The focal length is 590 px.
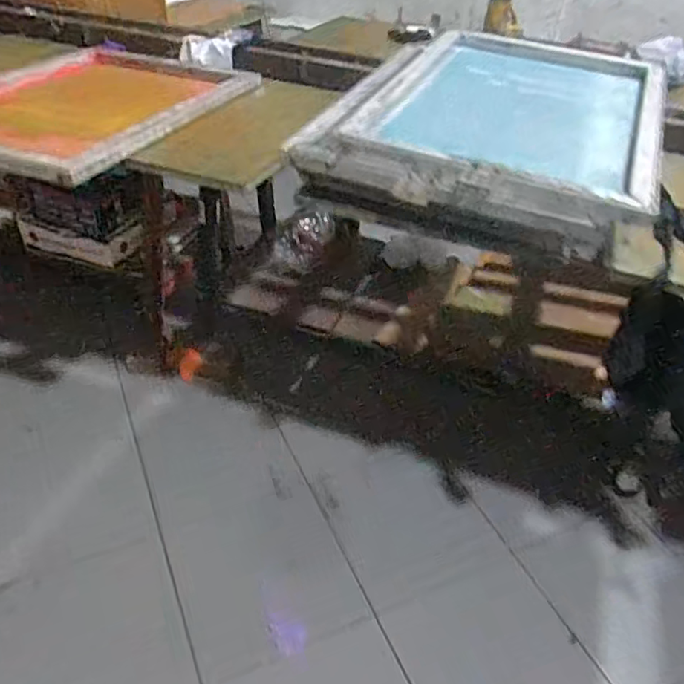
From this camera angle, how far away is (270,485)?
5.718 feet

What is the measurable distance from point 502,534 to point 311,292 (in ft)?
3.219

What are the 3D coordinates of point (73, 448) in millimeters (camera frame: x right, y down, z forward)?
(-813, 323, 1788)

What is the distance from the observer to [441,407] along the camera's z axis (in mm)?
1825

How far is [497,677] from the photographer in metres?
1.456

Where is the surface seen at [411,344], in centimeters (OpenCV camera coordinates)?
(21.6, 0.9, 184.9)

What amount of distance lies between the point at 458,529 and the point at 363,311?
74.1 cm

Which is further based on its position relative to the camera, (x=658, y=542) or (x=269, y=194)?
(x=269, y=194)

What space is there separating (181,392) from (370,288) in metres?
0.726

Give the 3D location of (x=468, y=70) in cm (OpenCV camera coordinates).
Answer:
(26.5, -57.0, 123.8)

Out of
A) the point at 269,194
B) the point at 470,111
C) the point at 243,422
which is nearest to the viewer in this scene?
the point at 470,111

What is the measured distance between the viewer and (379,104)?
991 millimetres

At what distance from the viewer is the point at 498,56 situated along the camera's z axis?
48.87 inches

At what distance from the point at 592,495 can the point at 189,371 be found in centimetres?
132.3

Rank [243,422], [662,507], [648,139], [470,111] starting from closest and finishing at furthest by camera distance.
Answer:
1. [648,139]
2. [470,111]
3. [662,507]
4. [243,422]

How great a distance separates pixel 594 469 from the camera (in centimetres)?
169.3

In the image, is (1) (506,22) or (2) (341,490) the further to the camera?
(1) (506,22)

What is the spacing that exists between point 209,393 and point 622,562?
1348 mm

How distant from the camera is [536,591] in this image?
1.498 meters

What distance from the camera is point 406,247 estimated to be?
1931mm

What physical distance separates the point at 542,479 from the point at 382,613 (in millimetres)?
582

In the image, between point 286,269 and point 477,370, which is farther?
point 286,269

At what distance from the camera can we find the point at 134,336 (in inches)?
82.80
